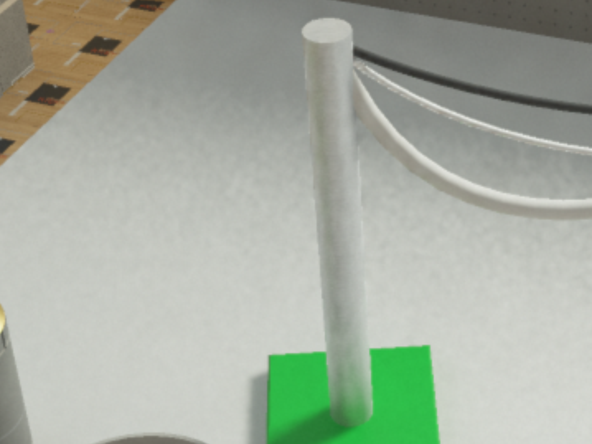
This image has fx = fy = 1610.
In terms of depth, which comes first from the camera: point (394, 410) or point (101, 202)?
point (394, 410)

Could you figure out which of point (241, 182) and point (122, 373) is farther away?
point (241, 182)

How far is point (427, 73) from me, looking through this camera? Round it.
0.90 m

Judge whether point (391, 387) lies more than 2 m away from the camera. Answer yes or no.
no

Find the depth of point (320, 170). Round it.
0.92 m

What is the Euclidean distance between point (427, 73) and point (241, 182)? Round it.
0.42 m

